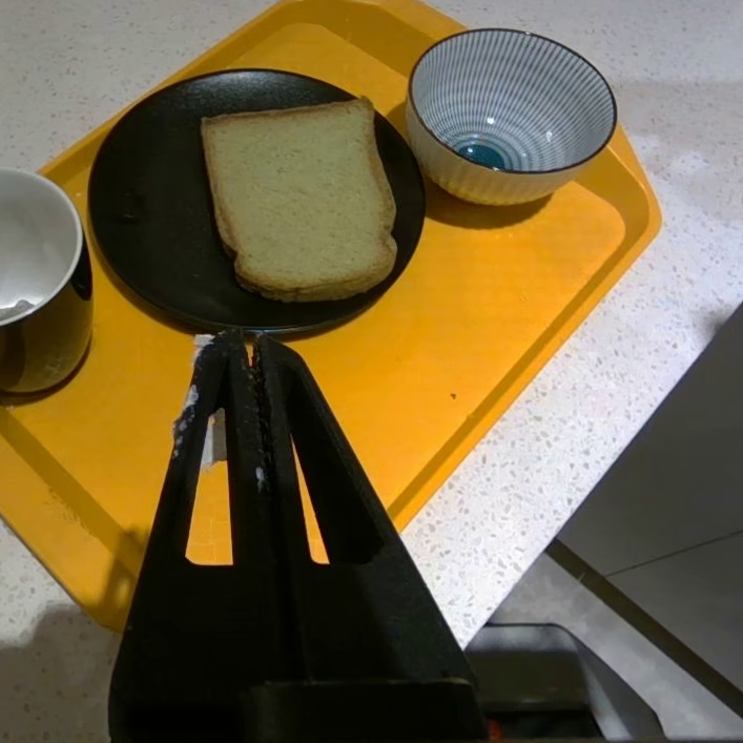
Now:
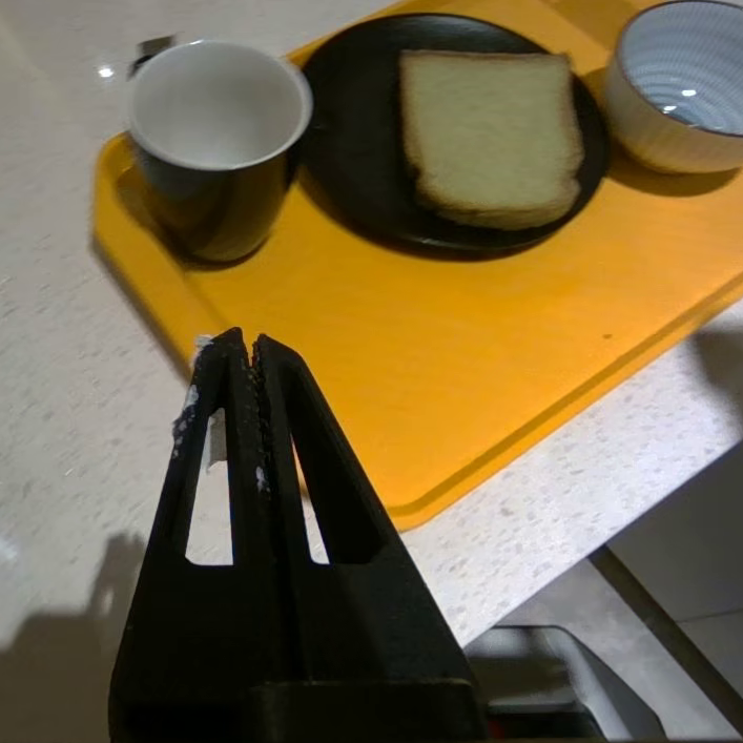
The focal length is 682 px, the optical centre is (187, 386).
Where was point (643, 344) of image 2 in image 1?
[492, 395]
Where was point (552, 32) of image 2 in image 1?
[353, 68]
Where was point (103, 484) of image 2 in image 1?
out of view
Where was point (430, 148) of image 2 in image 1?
[243, 224]
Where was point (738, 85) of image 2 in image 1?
[533, 106]
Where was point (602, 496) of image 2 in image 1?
[475, 574]
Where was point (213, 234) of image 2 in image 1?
[21, 369]
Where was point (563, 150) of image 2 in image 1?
[377, 204]
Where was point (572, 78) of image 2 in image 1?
[374, 122]
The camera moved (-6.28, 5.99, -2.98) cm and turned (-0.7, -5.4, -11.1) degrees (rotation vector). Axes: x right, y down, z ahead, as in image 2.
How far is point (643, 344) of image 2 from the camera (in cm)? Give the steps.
Match in image 1: (492, 395)
Lens distortion: small
Corrected for the turn = (492, 395) rotated by (0.7, 5.4, 11.1) degrees = (565, 455)
Disparity in y = 455 - 344 = 111 px
Pixels from centre = 455 - 386 = 69 px
Depth = (focal length × move down - pixels from centre × move ahead) / disparity = (682 × 5.99 - 69 × (-2.98)) / 111 = (4085.18 - (-205.62)) / 111 = 4290.8 / 111 = 38.7 cm
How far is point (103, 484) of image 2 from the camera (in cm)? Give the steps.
Match in image 1: out of view, so can't triangulate
Depth by eye ≈ 35.3 cm
